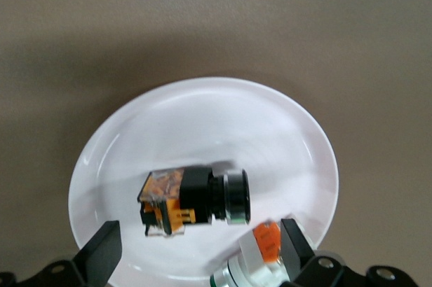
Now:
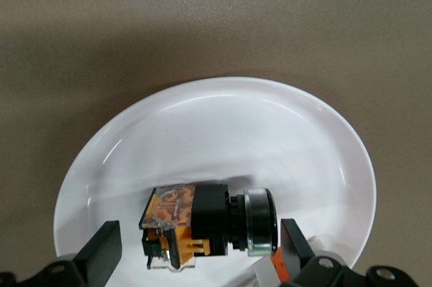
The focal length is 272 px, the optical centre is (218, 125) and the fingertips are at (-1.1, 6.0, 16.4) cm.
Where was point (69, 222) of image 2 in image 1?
[80, 202]
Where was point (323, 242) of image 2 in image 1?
[299, 218]
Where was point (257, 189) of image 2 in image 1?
[235, 170]
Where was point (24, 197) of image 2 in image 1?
[43, 182]
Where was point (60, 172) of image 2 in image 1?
[72, 160]
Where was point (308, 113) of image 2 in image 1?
[278, 107]
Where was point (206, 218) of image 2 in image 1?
[192, 193]
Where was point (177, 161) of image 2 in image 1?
[169, 148]
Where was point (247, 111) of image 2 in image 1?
[227, 106]
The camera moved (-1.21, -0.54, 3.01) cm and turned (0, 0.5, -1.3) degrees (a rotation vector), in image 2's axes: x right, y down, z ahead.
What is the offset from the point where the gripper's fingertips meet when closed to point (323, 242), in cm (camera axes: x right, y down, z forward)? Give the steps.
Same point in image 1: (299, 218)
Lens distortion: small
Corrected for the turn = (299, 218) rotated by (0, -0.5, 1.3) degrees = (294, 220)
Shift in x = 294 − 323 = -29 px
Pixels from centre = 294 − 218 = 76 px
Depth = (focal length × move right − pixels from centre × move ahead) ÷ shift = (272 × (-1.21) − 76 × 3.01) ÷ (-29) = (-329.12 − 228.76) ÷ (-29) = -557.88 ÷ (-29) = 19.2 cm
Right of the camera = (x − centre x) × depth ÷ focal length = (323 − 218) × 19.2 ÷ 272 = 7.4 cm
Down from the camera = (y − centre y) × depth ÷ focal length = (242 − 125) × 19.2 ÷ 272 = 8.3 cm
From the fingertips = (right, down, depth) − fingertips = (7.4, 8.3, 19.2) − (-1.1, 6.0, 16.4) = (8.5, 2.3, 2.8) cm
If I closed now, would that point be between the fingertips? no
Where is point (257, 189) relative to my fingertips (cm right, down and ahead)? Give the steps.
Same point in image 1: (235, 170)
Lens distortion: small
Corrected for the turn = (235, 170) rotated by (0, -0.5, 1.3) degrees = (232, 170)
Shift in x = 232 − 257 = -25 px
Pixels from centre = 232 − 218 = 14 px
Depth = (focal length × move right − pixels from centre × move ahead) ÷ shift = (272 × (-1.21) − 14 × 3.01) ÷ (-25) = (-329.12 − 42.14) ÷ (-25) = -371.26 ÷ (-25) = 14.9 cm
Right of the camera = (x − centre x) × depth ÷ focal length = (257 − 218) × 14.9 ÷ 272 = 2.1 cm
Down from the camera = (y − centre y) × depth ÷ focal length = (189 − 125) × 14.9 ÷ 272 = 3.5 cm
From the fingertips = (right, down, depth) − fingertips = (2.1, 3.5, 14.9) − (-1.1, 6.0, 16.4) = (3.2, -2.5, -1.5) cm
If I closed now, would that point be between the fingertips? no
